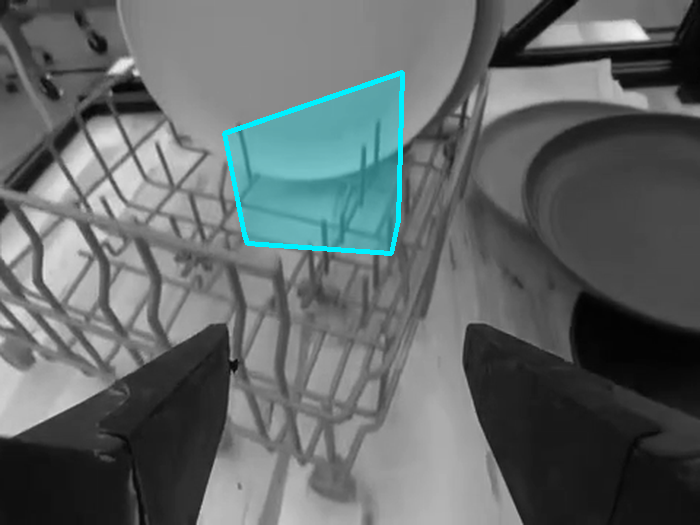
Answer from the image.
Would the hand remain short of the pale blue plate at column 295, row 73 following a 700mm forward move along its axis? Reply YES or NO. NO.
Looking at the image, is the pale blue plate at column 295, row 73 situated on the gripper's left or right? left
